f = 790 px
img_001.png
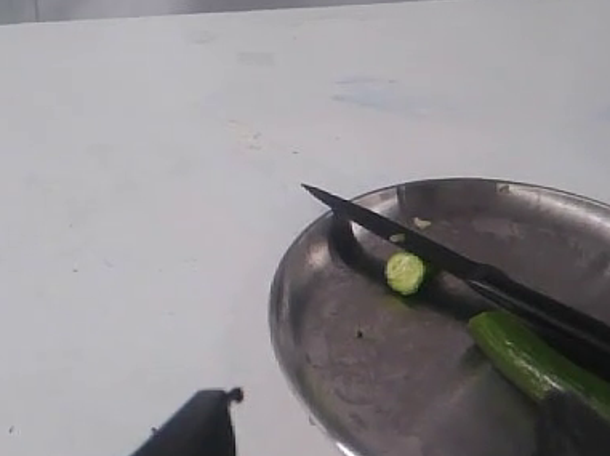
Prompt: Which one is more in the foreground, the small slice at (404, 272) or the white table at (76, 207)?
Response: The small slice.

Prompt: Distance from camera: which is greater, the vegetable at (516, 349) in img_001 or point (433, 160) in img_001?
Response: Point (433, 160) in img_001.

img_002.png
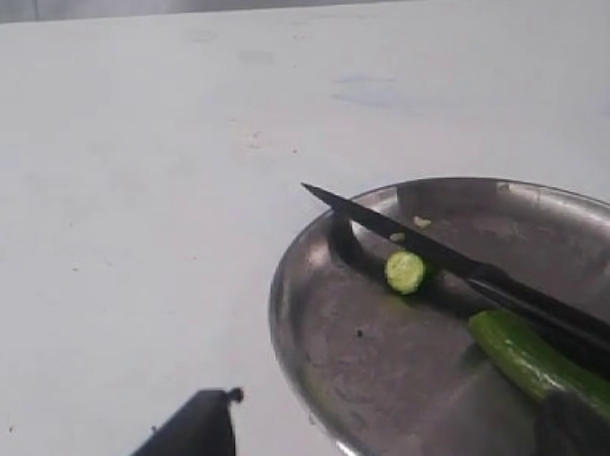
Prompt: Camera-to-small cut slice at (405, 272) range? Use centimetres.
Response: 39.0 centimetres.

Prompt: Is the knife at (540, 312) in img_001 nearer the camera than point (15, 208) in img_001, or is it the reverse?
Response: The knife at (540, 312) in img_001.

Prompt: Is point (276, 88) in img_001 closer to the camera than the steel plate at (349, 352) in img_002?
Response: No.

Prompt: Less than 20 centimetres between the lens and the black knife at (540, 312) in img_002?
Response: No.

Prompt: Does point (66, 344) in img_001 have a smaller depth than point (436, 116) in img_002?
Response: Yes.

